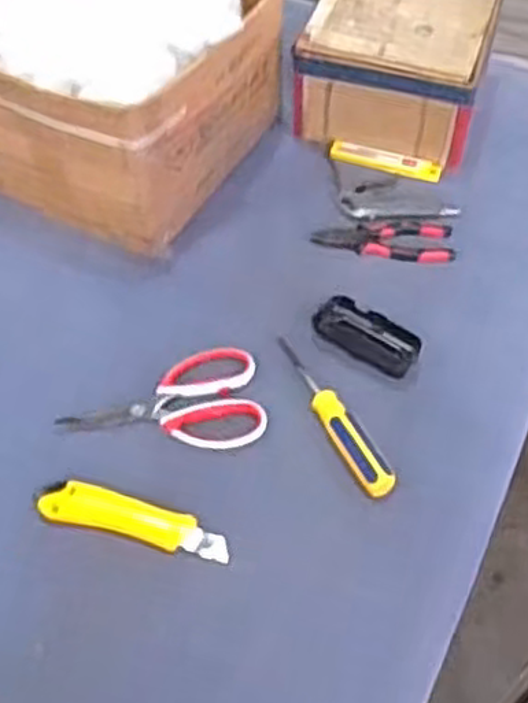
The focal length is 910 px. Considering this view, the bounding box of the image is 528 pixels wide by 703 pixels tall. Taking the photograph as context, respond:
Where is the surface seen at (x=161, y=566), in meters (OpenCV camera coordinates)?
(-0.087, 0.183, 0.795)

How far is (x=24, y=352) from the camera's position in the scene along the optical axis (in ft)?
2.932

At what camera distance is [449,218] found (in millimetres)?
1027

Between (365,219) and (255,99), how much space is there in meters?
0.190

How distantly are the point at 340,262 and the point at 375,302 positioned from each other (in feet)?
0.222

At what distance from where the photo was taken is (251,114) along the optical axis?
3.455 feet

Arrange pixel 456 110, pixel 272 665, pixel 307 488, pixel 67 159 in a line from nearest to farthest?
1. pixel 272 665
2. pixel 307 488
3. pixel 67 159
4. pixel 456 110

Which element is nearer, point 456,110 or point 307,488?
point 307,488

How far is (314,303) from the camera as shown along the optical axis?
952mm

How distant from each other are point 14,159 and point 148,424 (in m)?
0.340

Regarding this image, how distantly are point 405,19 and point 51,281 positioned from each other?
1.701 ft

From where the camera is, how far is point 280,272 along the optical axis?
98.1 cm

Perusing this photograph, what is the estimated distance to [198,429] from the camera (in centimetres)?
86.4

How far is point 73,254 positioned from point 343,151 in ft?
1.148

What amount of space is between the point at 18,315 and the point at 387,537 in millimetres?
420

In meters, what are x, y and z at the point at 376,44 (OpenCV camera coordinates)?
(0.129, -0.354, 1.032)

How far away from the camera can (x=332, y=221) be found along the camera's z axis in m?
1.028

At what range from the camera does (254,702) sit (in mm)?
722

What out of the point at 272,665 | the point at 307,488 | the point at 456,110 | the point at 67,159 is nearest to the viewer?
the point at 272,665

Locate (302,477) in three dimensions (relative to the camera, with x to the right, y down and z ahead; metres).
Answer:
(0.035, 0.114, 0.831)

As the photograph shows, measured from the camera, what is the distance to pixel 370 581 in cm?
76.8

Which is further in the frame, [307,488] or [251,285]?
[251,285]
